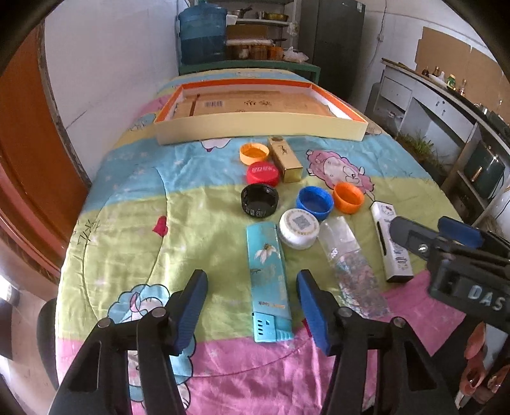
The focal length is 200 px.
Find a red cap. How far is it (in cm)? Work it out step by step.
Pixel: (261, 172)
Endpoints: (246, 171), (279, 175)
Size in the image = √((279 - 246)² + (175 - 171)²) = 33 px
Physical size ≈ 2.9 cm
Depth = focal length · physical size / size in the image = 200 · 2.9 / 33 = 17.6 cm
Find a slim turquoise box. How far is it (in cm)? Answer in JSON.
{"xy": [270, 298], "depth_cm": 11.0}
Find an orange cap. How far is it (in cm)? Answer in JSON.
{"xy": [349, 205], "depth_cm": 15.2}
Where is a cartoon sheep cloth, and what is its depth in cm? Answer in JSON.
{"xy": [331, 167], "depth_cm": 20.1}
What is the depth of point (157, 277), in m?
0.120
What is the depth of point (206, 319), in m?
0.106
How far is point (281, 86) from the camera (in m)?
0.362
